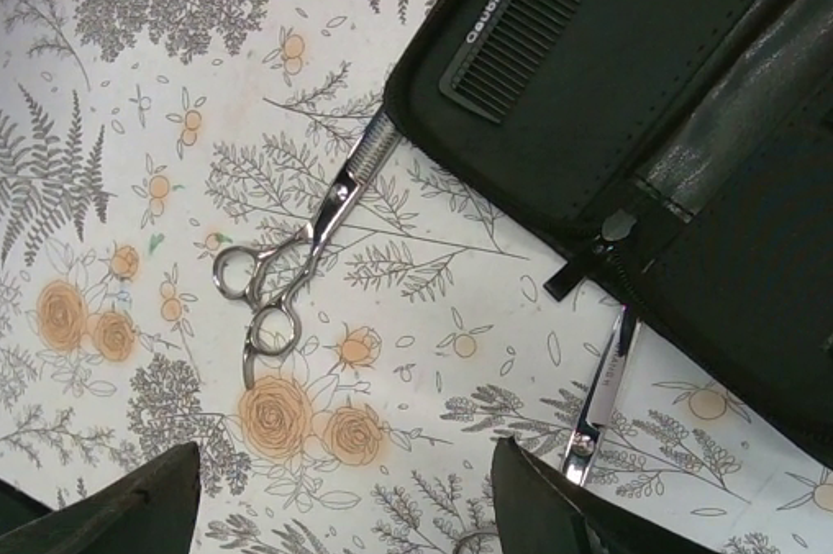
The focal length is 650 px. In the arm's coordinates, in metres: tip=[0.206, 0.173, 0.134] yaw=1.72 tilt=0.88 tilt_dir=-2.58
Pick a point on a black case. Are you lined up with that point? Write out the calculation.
Black case: at (702, 105)
Where the gripper would land if lowered vertically: (485, 400)
Error right in the image ≈ 0.073 m
Error up in the image ≈ 0.101 m
Image right, in the arm's axes = (cos(yaw), sin(yaw)) = (cos(1.72), sin(1.72)) = (-0.149, 0.989)
Image up, in the arm's axes = (-sin(yaw), cos(yaw)) = (-0.989, -0.149)
Move = error right × image right + error up × image up = 0.073 × (-0.149, 0.989) + 0.101 × (-0.989, -0.149) = (-0.111, 0.057) m
Goal = tip + move = (0.206, 0.173) + (-0.111, 0.057) = (0.095, 0.230) m
Distance to move = √((-0.111)² + 0.057²) = 0.125 m
Lined up (within 0.02 m)? 0.125 ≥ 0.02, so no
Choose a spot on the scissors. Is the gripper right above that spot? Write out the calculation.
Scissors: at (597, 410)
Where the gripper would land if lowered vertically: (485, 400)
Error right in the image ≈ 0.042 m
Error up in the image ≈ -0.001 m
Image right, in the arm's axes = (cos(yaw), sin(yaw)) = (cos(1.72), sin(1.72)) = (-0.149, 0.989)
Image up, in the arm's axes = (-sin(yaw), cos(yaw)) = (-0.989, -0.149)
Move = error right × image right + error up × image up = 0.042 × (-0.149, 0.989) + (-0.001) × (-0.989, -0.149) = (-0.005, 0.042) m
Goal = tip + move = (0.206, 0.173) + (-0.005, 0.042) = (0.201, 0.215) m
Distance to move = √((-0.005)² + 0.042²) = 0.042 m
Lined up (within 0.02 m)? 0.042 ≥ 0.02, so no
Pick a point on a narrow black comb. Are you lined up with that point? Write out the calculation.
Narrow black comb: at (523, 20)
Where the gripper would land if lowered vertically: (485, 400)
Error right in the image ≈ 0.017 m
Error up in the image ≈ 0.137 m
Image right, in the arm's axes = (cos(yaw), sin(yaw)) = (cos(1.72), sin(1.72)) = (-0.149, 0.989)
Image up, in the arm's axes = (-sin(yaw), cos(yaw)) = (-0.989, -0.149)
Move = error right × image right + error up × image up = 0.017 × (-0.149, 0.989) + 0.137 × (-0.989, -0.149) = (-0.138, -0.004) m
Goal = tip + move = (0.206, 0.173) + (-0.138, -0.004) = (0.068, 0.169) m
Distance to move = √((-0.138)² + (-0.004)²) = 0.138 m
Lined up (within 0.02 m)? 0.138 ≥ 0.02, so no
